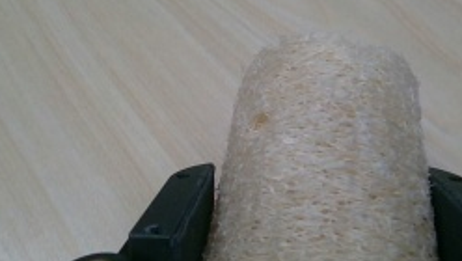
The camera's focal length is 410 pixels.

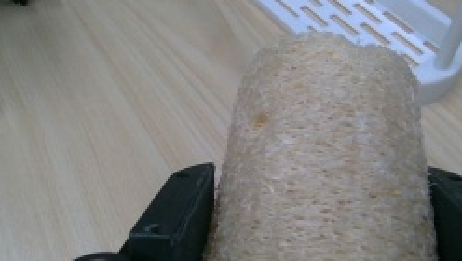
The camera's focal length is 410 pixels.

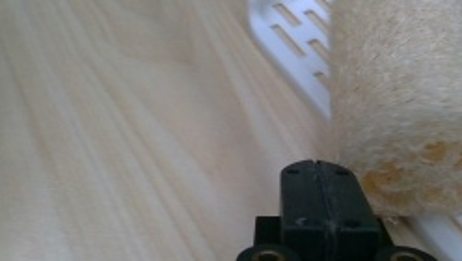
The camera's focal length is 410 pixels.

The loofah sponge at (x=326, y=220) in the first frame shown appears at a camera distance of 6.5 centimeters.
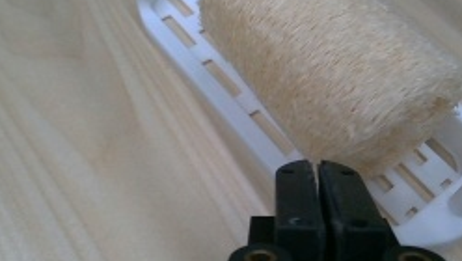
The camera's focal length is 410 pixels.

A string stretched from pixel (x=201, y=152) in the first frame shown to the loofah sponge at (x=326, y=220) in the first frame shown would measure 8.8 centimeters.
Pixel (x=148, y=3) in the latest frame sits 18.1 centimeters from the camera.
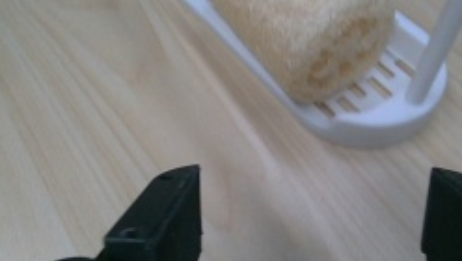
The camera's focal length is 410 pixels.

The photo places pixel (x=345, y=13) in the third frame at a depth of 12.9 centimeters.
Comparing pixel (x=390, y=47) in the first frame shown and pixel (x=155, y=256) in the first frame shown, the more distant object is pixel (x=390, y=47) in the first frame shown.
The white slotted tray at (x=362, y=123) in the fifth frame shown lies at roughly 15.0 centimeters from the camera.
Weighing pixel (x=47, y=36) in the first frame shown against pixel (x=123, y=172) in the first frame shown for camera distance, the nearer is pixel (x=123, y=172) in the first frame shown.
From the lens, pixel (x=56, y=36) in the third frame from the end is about 18.2 centimeters away.
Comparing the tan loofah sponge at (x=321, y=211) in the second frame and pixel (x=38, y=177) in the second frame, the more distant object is pixel (x=38, y=177) in the second frame.
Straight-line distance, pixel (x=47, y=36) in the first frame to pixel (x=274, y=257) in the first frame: 16.6 centimeters.
